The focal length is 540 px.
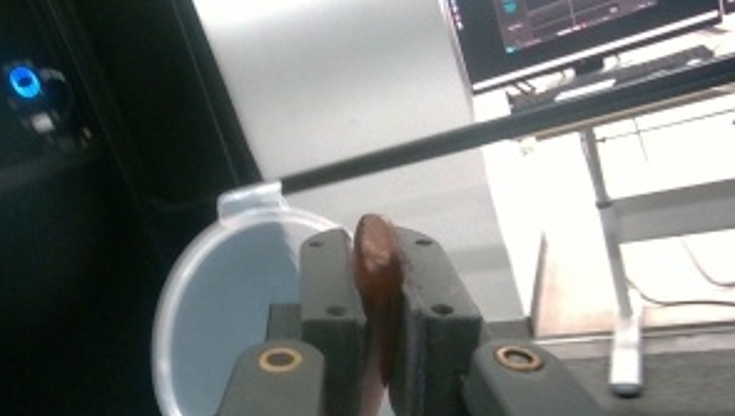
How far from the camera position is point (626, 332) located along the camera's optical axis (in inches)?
65.40

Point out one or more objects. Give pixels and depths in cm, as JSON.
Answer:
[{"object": "lid", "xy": [232, 307], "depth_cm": 28.0}]

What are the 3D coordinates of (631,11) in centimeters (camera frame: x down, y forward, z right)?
(-47.3, 139.9, 63.2)

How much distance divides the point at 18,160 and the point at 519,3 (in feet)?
4.24

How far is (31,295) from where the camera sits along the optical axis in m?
1.15

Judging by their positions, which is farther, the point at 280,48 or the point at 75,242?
the point at 280,48

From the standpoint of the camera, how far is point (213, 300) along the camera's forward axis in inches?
11.26

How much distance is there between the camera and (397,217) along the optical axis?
5.940 feet

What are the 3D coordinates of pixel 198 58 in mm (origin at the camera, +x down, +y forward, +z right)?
(-433, 1563, -494)

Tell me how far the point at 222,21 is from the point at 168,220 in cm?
66.4

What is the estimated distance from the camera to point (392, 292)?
0.09 m

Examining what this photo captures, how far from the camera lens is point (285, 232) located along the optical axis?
263 millimetres

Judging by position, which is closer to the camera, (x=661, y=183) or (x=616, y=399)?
(x=616, y=399)

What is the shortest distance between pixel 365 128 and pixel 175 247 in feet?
2.20

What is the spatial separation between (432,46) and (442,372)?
1.54 metres

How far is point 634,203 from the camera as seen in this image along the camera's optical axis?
1641mm

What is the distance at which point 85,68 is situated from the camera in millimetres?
1357

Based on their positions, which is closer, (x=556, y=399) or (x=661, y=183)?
(x=556, y=399)
